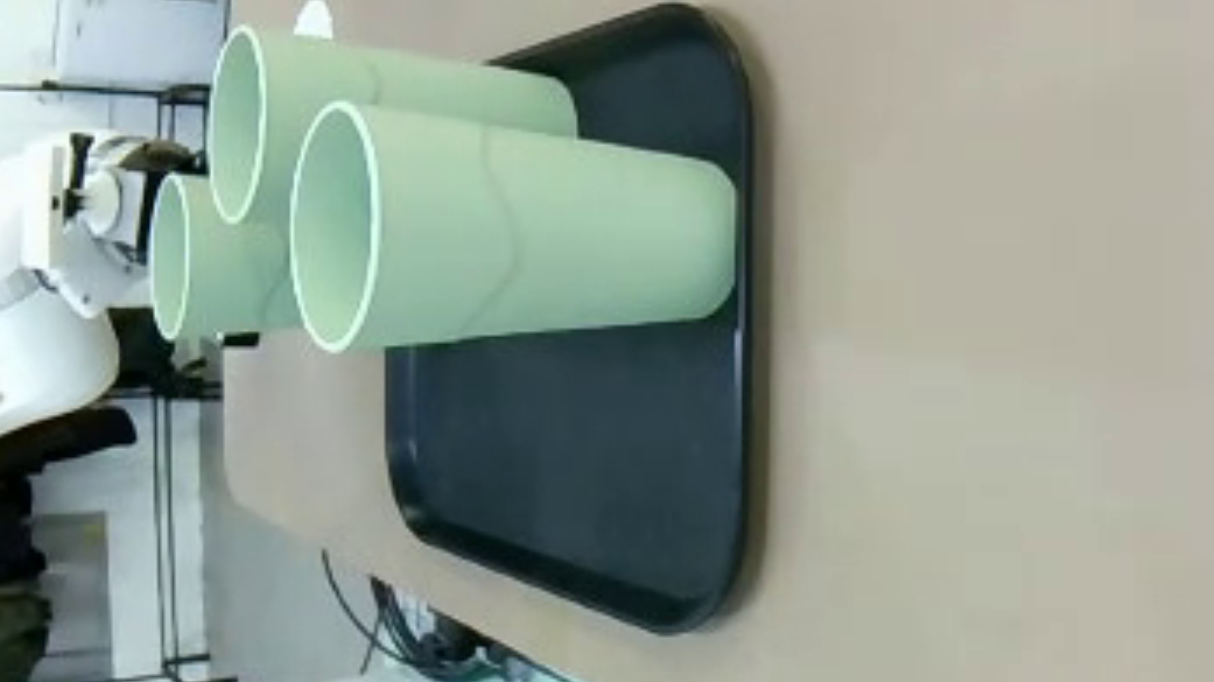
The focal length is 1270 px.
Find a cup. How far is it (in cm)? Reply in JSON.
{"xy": [439, 229], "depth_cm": 40.8}
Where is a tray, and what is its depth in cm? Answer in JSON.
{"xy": [572, 463], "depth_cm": 61.2}
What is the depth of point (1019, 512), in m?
0.387
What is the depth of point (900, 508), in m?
0.431
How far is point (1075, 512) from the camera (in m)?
0.370
